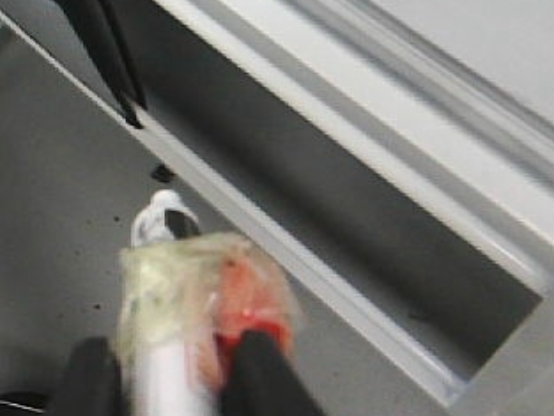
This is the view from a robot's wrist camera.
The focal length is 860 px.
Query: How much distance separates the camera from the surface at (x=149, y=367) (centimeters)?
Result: 10.4 cm
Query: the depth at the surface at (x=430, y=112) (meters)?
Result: 0.275 m
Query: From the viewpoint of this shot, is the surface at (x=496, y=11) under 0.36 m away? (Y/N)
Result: Y
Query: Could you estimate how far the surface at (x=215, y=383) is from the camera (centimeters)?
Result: 10.4 cm
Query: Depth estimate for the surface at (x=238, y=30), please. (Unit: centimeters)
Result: 32.4 cm
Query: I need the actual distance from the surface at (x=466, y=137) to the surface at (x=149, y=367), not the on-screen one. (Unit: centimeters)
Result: 18.7 cm
